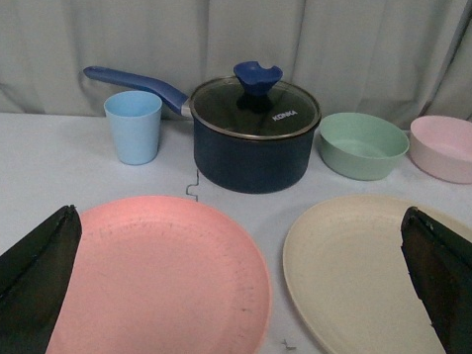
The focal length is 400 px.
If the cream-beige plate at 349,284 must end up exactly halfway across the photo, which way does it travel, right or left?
left

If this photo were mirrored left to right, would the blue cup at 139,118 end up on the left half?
no

